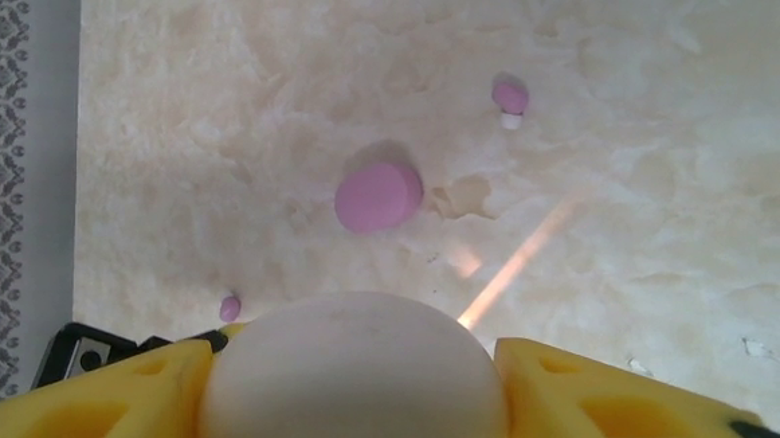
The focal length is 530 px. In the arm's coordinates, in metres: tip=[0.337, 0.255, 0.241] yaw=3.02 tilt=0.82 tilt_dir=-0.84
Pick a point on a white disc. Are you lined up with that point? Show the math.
White disc: pixel (351, 363)
Where the gripper would land if it went straight down: (354, 366)
Gap right in the image ≈ 0.008 m
Gap up in the image ≈ 0.005 m
Image right, in the arm's axes = (cos(yaw), sin(yaw)) = (cos(3.02), sin(3.02)) = (-0.993, 0.121)
Image up, in the arm's axes = (-sin(yaw), cos(yaw)) = (-0.121, -0.993)
Move = gap right · image right + gap up · image up = 0.008 · (-0.993, 0.121) + 0.005 · (-0.121, -0.993) = (-0.009, -0.004) m
New position = tip + move = (0.337, 0.255) + (-0.009, -0.004) = (0.328, 0.251) m
Length of the move = √((-0.009)² + (-0.004)²) = 0.010 m
Lined up (within 0.02 m)? 0.010 < 0.02, so yes
